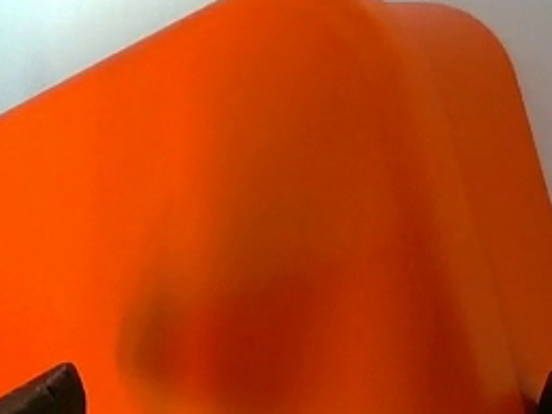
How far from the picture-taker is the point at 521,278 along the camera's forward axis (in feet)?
0.46

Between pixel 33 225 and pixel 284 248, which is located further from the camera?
pixel 33 225

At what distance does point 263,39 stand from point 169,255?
0.135 feet

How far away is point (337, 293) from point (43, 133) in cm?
6.9

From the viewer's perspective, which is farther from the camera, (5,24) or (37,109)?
(5,24)

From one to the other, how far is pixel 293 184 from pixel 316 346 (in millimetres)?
26

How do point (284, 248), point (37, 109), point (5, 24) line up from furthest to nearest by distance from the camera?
point (5, 24) > point (37, 109) > point (284, 248)

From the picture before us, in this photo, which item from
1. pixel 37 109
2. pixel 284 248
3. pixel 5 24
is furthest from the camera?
pixel 5 24

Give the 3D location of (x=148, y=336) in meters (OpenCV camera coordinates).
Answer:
(-0.023, 0.024, 0.153)

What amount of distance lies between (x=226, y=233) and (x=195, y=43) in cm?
3.1

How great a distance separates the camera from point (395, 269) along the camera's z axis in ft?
0.40

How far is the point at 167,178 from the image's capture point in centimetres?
14.5

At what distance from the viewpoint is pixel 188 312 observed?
0.481ft

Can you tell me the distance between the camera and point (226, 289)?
0.14 m

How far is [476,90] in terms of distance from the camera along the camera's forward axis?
0.14 metres

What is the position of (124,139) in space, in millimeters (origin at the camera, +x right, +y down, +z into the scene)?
(-26, -11, 150)

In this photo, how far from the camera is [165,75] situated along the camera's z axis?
14.3cm

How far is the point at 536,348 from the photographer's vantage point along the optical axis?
0.448 feet

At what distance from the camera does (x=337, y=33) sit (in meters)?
0.12

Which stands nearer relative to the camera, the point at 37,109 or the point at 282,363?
the point at 282,363

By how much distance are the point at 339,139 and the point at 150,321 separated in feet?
0.17

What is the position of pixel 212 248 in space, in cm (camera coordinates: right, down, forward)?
(-1.1, 0.7, 14.2)
